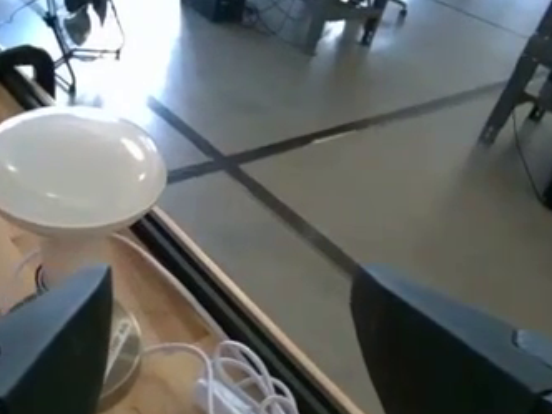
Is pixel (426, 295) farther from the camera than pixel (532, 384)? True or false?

true

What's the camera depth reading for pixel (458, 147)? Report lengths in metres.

about 2.81 meters

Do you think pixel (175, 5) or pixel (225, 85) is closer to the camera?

pixel (225, 85)

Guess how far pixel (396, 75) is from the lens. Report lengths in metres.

about 3.43 meters

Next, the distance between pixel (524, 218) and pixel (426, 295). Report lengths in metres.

about 2.53 meters

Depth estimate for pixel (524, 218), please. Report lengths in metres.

about 2.42 meters

